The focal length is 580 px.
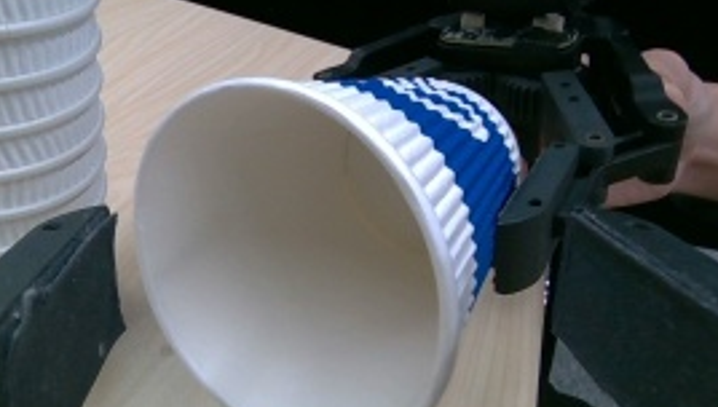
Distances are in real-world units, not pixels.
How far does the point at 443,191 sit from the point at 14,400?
0.075 m

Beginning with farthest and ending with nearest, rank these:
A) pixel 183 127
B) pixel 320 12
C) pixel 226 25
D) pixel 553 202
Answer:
pixel 320 12
pixel 226 25
pixel 553 202
pixel 183 127

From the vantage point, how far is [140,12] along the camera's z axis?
53.5 centimetres

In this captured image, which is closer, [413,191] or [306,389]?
[413,191]

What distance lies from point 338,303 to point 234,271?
0.029m

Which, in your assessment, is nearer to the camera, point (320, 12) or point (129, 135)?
point (129, 135)

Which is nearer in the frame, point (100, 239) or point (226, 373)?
point (100, 239)

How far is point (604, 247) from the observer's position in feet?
0.258

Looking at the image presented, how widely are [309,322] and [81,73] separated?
10.4 centimetres

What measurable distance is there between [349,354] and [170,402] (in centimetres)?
11.0

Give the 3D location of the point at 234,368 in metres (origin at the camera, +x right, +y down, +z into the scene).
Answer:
(-0.030, 0.040, 0.137)

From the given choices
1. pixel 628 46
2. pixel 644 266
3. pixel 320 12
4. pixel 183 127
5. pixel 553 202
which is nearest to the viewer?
pixel 644 266

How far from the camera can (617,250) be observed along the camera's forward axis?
0.251ft

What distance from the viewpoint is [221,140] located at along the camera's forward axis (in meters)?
0.131

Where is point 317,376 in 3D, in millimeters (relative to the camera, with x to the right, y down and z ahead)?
(-10, 41, 139)

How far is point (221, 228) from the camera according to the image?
0.145 metres

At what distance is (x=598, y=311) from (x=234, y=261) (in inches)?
3.64

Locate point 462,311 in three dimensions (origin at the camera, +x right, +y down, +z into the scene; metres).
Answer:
(0.018, 0.019, 0.107)

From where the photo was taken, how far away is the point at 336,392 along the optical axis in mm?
134

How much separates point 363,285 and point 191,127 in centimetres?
6.6

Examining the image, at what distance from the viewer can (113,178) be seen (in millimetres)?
321

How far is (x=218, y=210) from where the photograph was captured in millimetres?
142

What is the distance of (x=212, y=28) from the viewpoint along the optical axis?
21.23 inches
